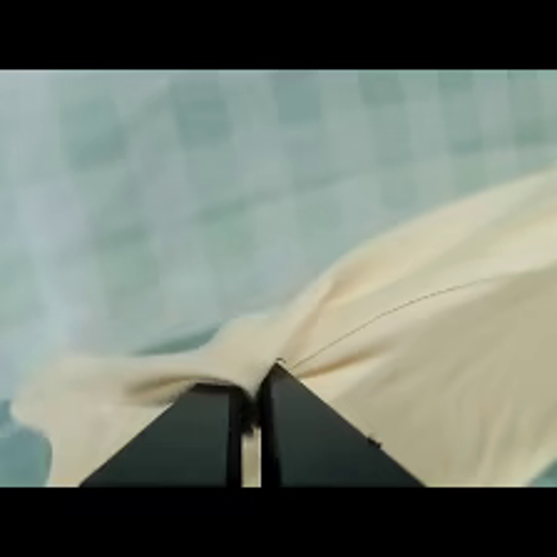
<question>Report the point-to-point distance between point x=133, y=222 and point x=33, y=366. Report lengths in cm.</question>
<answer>~11.4cm.</answer>
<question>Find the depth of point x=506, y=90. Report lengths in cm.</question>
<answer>~52.9cm.</answer>
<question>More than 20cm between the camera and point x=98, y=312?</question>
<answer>Yes.</answer>
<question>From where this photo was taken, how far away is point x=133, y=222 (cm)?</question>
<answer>~40.5cm.</answer>
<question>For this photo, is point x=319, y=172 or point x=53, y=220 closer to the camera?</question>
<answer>Point x=53, y=220.</answer>
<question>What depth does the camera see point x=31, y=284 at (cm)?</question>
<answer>~38.1cm.</answer>
